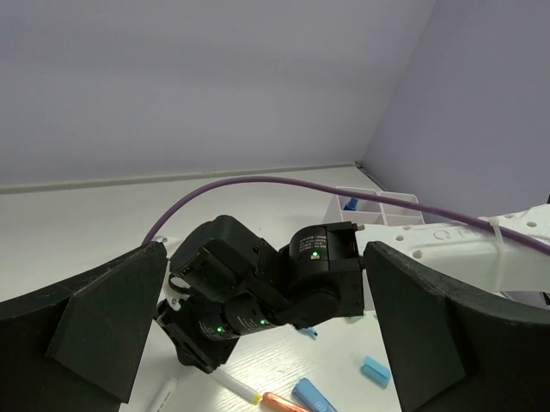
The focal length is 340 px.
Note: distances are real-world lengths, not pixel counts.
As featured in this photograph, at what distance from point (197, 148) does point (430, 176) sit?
617 mm

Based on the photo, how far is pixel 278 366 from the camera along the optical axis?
469mm

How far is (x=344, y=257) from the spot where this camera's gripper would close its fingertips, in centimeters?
14.7

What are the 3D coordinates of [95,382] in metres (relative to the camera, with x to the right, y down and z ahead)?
(-0.052, 0.049, 0.095)

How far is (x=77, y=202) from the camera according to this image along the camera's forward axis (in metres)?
0.614

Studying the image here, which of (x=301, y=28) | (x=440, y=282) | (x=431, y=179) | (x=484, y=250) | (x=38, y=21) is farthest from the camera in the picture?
(x=431, y=179)

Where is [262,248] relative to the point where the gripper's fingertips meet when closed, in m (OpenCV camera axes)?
(-0.008, 0.018, 0.157)

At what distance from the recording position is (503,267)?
0.878ft

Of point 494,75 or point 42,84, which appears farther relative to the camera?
point 494,75

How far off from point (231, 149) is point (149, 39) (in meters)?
0.303

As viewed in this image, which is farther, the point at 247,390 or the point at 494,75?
the point at 494,75

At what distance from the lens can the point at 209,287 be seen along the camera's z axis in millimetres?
289

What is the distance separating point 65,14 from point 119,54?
0.293 feet

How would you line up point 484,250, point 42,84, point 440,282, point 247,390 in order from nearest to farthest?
1. point 440,282
2. point 484,250
3. point 247,390
4. point 42,84

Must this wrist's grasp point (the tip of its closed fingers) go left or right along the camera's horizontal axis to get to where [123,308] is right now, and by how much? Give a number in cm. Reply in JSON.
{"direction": "left", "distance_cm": 4.5}

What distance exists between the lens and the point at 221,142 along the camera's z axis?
0.795 metres

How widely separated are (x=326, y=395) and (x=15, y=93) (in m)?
0.669

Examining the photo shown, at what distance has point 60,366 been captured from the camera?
3.14 inches

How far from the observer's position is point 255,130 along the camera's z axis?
0.823 m

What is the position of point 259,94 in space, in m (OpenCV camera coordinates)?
(-0.040, -0.265, 0.766)

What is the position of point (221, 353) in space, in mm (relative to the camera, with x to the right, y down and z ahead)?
(-63, 159, 373)

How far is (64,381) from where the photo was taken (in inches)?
3.21

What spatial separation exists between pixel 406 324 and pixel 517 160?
0.809 meters

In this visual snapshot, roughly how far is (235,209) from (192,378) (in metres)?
0.369

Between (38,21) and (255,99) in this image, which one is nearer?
(38,21)

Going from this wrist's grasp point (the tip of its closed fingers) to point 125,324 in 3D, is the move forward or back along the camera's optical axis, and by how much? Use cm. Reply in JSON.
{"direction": "back", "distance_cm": 3.7}

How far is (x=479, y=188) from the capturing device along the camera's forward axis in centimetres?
80.7
